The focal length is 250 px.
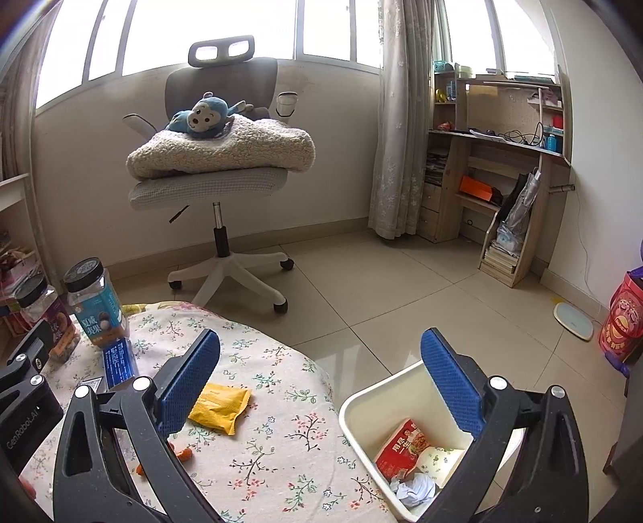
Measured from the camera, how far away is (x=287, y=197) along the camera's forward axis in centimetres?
132.9

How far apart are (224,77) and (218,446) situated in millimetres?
1226

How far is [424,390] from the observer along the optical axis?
0.369 meters

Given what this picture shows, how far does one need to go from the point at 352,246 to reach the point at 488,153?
108.1 centimetres

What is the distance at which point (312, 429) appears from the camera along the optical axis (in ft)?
0.854

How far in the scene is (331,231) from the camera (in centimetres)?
152.5

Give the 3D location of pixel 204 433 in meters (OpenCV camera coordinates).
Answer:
(-0.151, 0.219, 0.238)

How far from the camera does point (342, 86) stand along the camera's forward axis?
3.831 ft

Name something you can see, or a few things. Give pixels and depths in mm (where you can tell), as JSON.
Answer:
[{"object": "crumpled paper", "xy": [418, 492]}, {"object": "paper cup", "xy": [440, 459], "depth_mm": 310}, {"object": "red packet", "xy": [402, 447], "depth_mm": 385}, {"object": "white bin", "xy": [364, 406], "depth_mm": 311}]

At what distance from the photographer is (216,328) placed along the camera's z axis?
1.502 feet

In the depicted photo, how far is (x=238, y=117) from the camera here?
0.604 metres

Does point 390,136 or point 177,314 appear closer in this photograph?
point 177,314

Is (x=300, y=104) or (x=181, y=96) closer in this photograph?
(x=181, y=96)

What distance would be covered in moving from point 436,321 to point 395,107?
3.424 ft

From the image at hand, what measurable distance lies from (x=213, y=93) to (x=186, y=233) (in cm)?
70.8

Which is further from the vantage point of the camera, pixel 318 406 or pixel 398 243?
pixel 398 243

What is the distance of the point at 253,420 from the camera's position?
0.267m

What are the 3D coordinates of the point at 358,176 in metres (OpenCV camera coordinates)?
(0.229, -0.535, 1.463)
